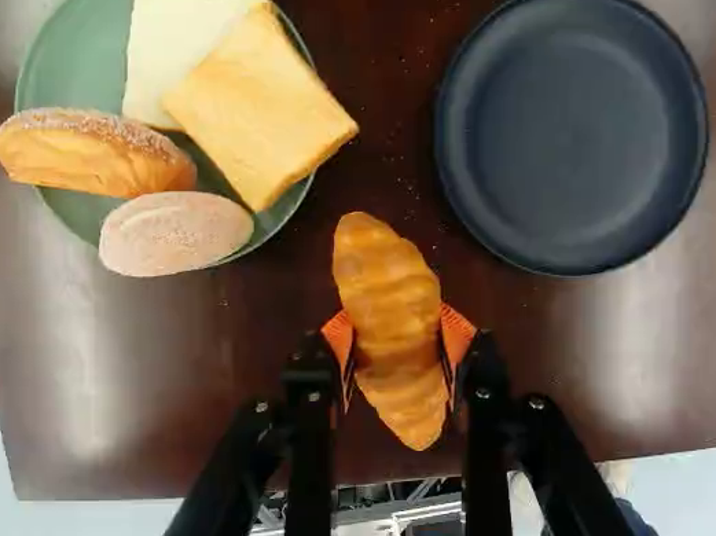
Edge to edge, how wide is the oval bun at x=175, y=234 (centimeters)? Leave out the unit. 6.2
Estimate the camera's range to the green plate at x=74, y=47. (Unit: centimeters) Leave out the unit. 26.8
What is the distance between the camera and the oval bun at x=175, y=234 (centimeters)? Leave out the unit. 23.9
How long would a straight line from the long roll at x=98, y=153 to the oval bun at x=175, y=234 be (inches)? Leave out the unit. 3.2
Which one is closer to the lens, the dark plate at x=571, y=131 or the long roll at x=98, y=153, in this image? long roll
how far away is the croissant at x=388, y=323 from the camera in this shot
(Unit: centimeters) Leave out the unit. 15.9
